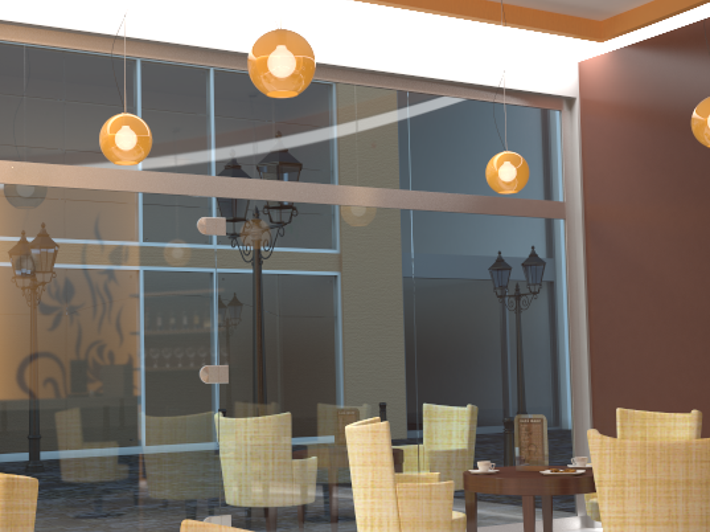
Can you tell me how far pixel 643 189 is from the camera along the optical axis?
9.15 meters

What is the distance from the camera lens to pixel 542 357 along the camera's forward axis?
9.41 m

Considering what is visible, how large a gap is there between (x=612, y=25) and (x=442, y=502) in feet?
14.7

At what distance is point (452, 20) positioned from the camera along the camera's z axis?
28.8 feet

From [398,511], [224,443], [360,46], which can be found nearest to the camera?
[398,511]

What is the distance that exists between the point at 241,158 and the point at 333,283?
1.12 metres

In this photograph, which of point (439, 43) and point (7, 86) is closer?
point (7, 86)

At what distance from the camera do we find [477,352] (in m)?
9.06

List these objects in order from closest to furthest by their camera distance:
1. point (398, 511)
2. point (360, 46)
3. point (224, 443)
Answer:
point (398, 511) → point (224, 443) → point (360, 46)

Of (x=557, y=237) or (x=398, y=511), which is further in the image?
(x=557, y=237)

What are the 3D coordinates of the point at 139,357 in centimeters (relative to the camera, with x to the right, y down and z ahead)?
(-140, 60, 754)

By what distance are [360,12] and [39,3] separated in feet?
7.73

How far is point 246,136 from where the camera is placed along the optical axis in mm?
8119

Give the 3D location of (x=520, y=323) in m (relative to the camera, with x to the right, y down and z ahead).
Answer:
(1.30, 0.46, 9.31)

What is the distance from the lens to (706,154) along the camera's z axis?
28.3ft

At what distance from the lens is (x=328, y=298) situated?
836 centimetres

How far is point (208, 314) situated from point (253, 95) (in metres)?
1.57

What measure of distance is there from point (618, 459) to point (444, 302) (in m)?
4.09

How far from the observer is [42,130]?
733 cm

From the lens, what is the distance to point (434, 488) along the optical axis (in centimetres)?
643

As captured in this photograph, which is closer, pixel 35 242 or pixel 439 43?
pixel 35 242

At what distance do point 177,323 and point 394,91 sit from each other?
2.51m

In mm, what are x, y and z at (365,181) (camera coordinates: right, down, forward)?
(75, -615, 8634)
